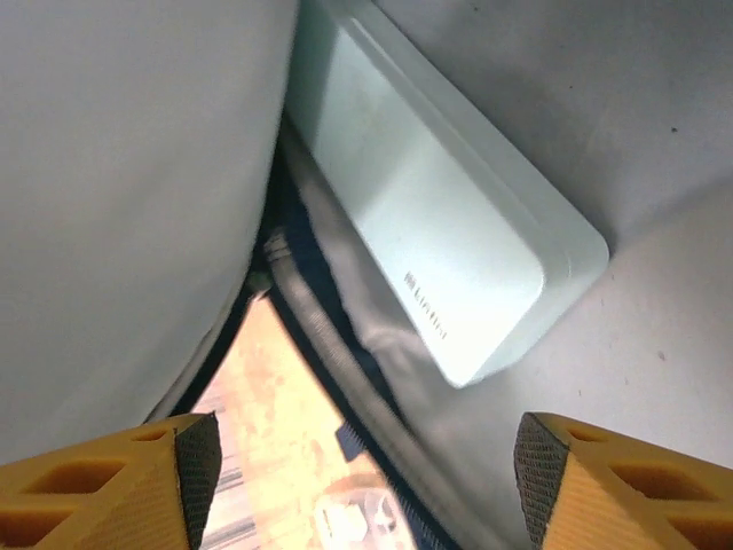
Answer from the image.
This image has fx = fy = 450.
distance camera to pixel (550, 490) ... 0.079 m
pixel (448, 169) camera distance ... 0.126 m
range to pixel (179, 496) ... 0.077 m
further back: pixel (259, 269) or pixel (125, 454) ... pixel (259, 269)
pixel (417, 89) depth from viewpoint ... 0.137 m
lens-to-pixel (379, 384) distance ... 0.174 m
